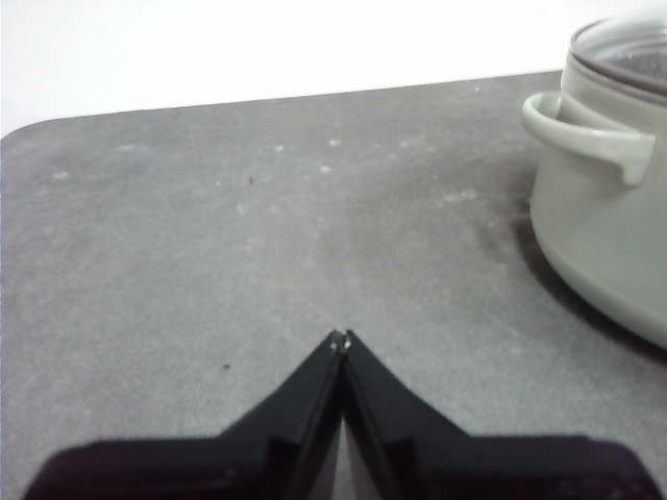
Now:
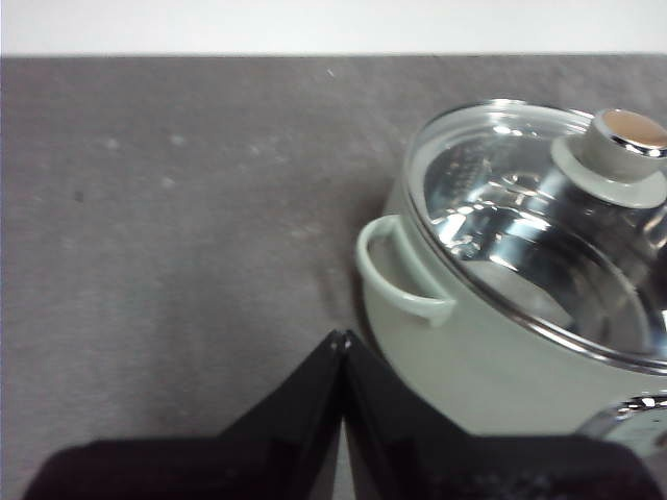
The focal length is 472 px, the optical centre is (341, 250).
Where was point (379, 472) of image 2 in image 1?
on the gripper
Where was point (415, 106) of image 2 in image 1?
hidden
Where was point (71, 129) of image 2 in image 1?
[246, 141]
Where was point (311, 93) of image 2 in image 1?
[457, 104]
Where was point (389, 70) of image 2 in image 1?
[538, 82]
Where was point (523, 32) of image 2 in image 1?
out of view
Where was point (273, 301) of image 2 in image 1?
[429, 247]
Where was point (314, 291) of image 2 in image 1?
[473, 240]
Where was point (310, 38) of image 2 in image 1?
[454, 64]
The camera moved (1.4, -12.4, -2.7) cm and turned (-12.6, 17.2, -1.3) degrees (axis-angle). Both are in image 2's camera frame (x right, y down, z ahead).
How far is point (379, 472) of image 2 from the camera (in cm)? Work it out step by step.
Match in image 1: it moves with the camera, so can't triangulate
Depth by eye ~ 7.8 cm
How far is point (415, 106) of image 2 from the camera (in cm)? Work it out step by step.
Match in image 1: hidden, so can't triangulate
Depth by eye ~ 63.2 cm
